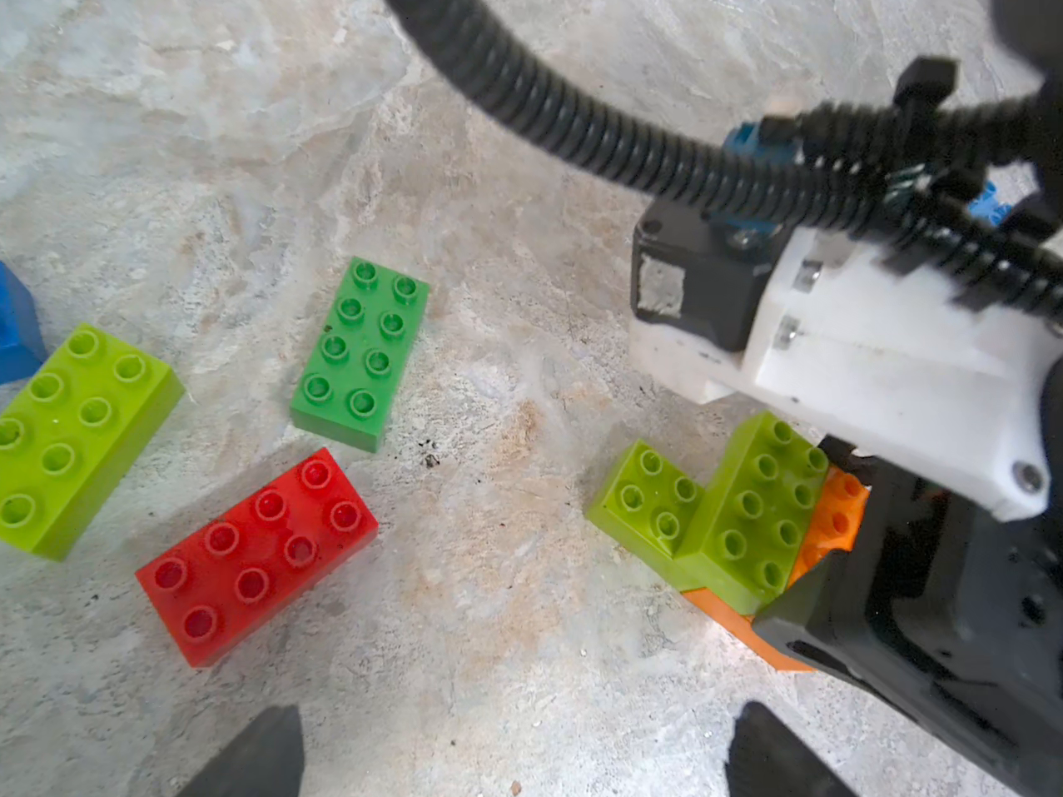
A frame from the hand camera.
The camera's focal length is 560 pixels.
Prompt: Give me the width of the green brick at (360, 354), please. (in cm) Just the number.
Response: 3.0

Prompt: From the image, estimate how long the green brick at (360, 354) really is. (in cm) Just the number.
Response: 6.5

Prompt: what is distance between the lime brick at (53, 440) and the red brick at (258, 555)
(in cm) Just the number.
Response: 6.8

